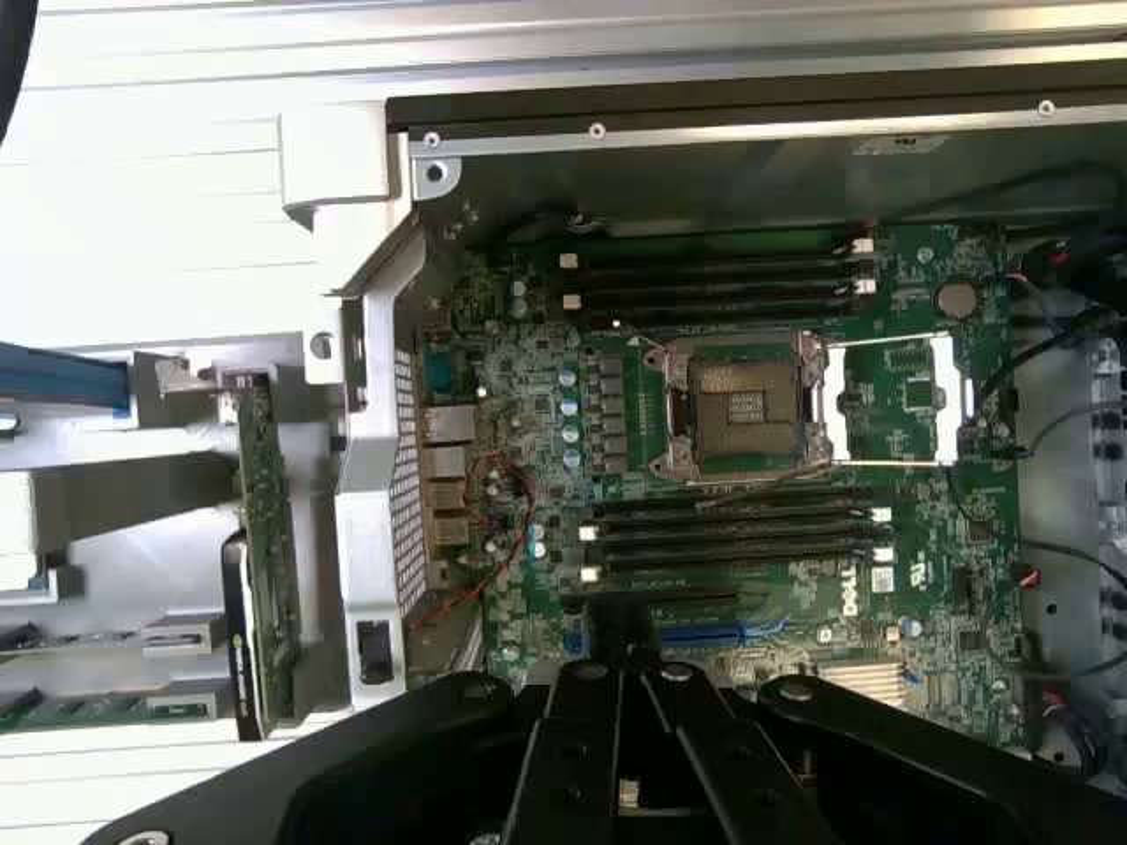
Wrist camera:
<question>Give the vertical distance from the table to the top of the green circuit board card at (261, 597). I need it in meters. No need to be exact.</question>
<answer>0.07</answer>
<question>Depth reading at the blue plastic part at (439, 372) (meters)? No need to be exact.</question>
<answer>0.35</answer>
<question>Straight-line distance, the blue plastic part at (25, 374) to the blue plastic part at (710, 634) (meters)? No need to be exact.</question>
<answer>0.33</answer>
